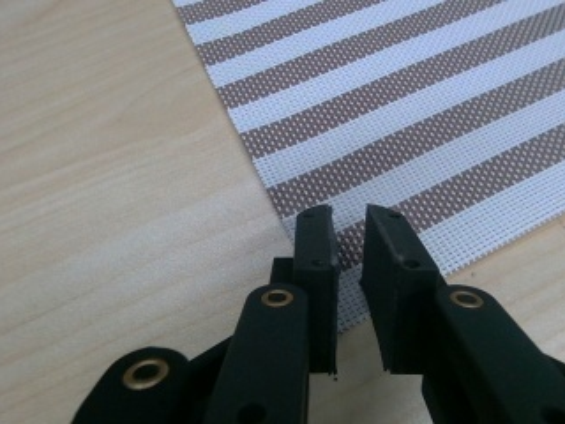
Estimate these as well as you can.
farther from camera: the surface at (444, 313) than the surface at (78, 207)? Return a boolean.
false

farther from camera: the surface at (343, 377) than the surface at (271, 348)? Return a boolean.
true

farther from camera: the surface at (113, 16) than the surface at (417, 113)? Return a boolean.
true

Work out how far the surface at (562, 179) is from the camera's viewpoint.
From the lens, the surface at (562, 179) is about 11.5 cm away.

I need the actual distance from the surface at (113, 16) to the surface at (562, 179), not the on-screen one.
A straight line from the surface at (113, 16) to the surface at (562, 179) would be 17.9 cm long.

